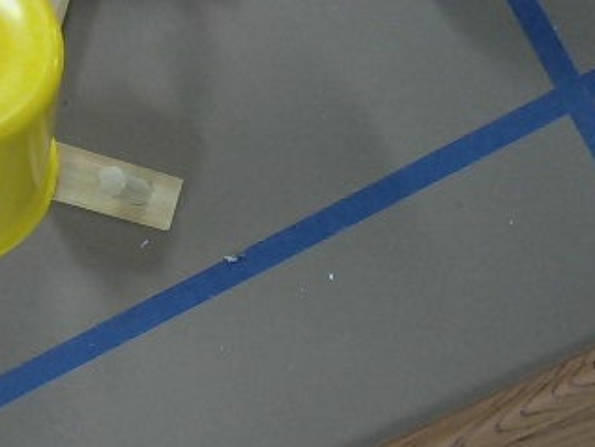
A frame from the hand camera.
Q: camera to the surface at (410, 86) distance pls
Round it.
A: The camera is 12 inches from the surface at (410, 86).
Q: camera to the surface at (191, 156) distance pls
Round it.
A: The camera is 12 inches from the surface at (191, 156).
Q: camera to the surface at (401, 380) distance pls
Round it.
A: The camera is 12 inches from the surface at (401, 380).
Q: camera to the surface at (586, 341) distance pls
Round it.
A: The camera is 12 inches from the surface at (586, 341).
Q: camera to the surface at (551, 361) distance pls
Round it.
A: The camera is 12 inches from the surface at (551, 361).
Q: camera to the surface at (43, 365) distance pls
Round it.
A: The camera is 12 inches from the surface at (43, 365).
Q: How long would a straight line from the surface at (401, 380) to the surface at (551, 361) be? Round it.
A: The distance is about 2 inches.
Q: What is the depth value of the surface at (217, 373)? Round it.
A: Approximately 12 inches.
